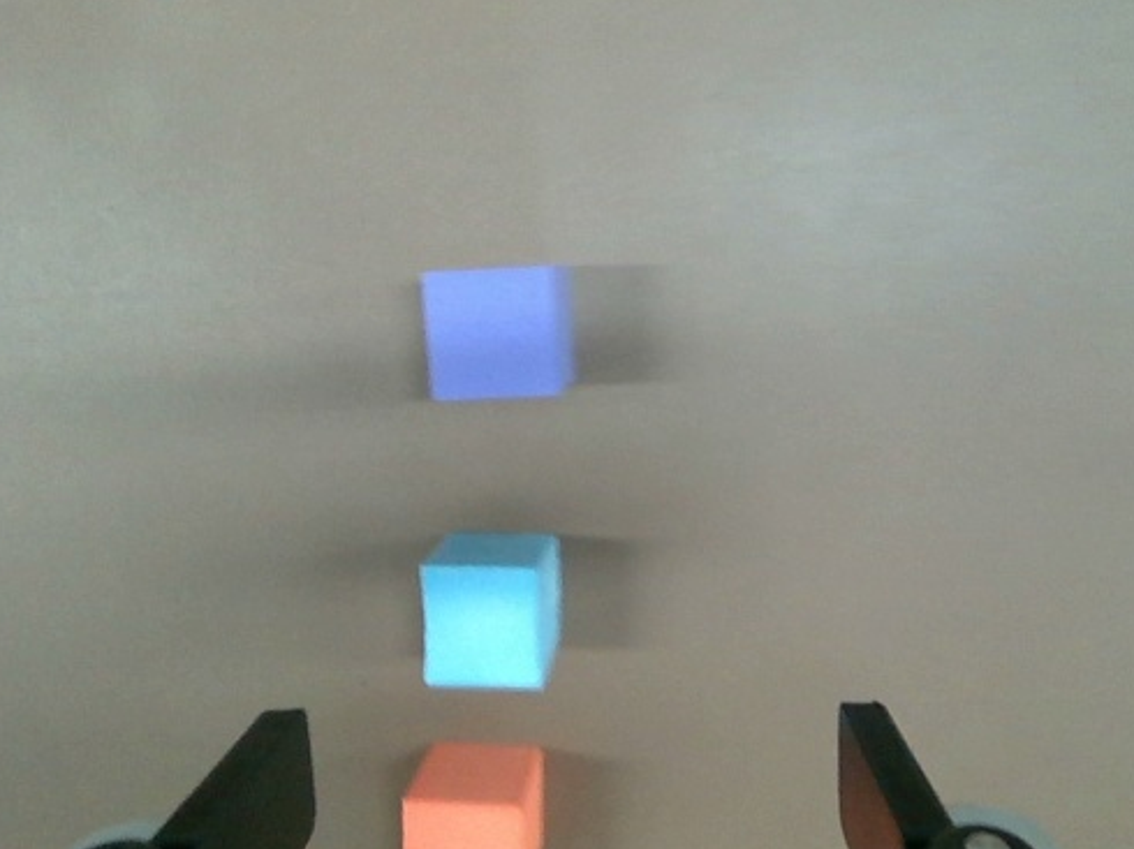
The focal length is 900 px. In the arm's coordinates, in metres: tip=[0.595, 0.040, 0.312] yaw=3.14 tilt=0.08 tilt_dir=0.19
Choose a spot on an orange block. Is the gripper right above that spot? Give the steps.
Orange block: at (473, 801)
Going straight down, the gripper lands at: (657, 429)
Gap right in the image ≈ -0.093 m
Gap up in the image ≈ -0.184 m
Image right, in the arm's axes = (cos(yaw), sin(yaw)) = (cos(3.14), sin(3.14)) = (-1.000, 0.002)
Image up, in the arm's axes = (-sin(yaw), cos(yaw)) = (-0.002, -1.000)
Move = gap right × image right + gap up × image up = -0.093 × (-1.000, 0.002) + (-0.184) × (-0.002, -1.000) = (0.093, 0.184) m
Target = tip + move = (0.595, 0.040) + (0.093, 0.184) = (0.688, 0.224) m
Length of the move = √(0.093² + 0.184²) = 0.206 m
Lined up (within 0.02 m)? 0.206 ≥ 0.02, so no
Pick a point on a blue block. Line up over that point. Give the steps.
Blue block: at (498, 322)
Going straight down, the gripper lands at: (657, 429)
Gap right in the image ≈ -0.069 m
Gap up in the image ≈ 0.060 m
Image right, in the arm's axes = (cos(yaw), sin(yaw)) = (cos(3.14), sin(3.14)) = (-1.000, 0.002)
Image up, in the arm's axes = (-sin(yaw), cos(yaw)) = (-0.002, -1.000)
Move = gap right × image right + gap up × image up = -0.069 × (-1.000, 0.002) + 0.060 × (-0.002, -1.000) = (0.069, -0.060) m
Target = tip + move = (0.595, 0.040) + (0.069, -0.060) = (0.664, -0.020) m
Length of the move = √(0.069² + (-0.060)²) = 0.091 m
Lined up before the move (within 0.02 m)? 0.091 ≥ 0.02, so no
